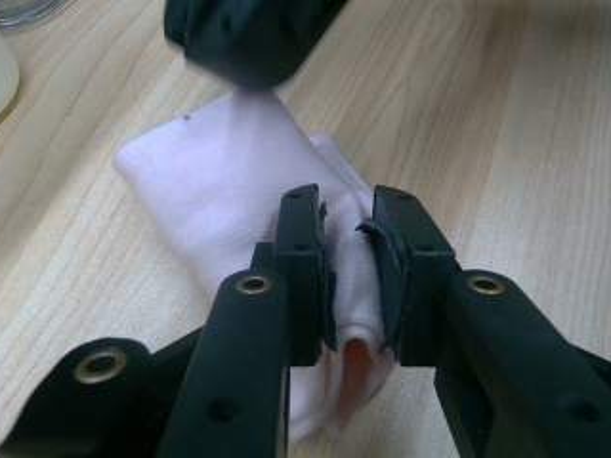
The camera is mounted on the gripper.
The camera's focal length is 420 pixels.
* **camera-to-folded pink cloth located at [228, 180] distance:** 0.096 m.
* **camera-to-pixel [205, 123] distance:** 0.098 m.
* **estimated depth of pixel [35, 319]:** 0.121 m.
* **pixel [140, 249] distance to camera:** 0.130 m.
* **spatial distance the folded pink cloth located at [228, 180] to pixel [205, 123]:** 0.015 m.
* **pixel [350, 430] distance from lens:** 0.105 m.
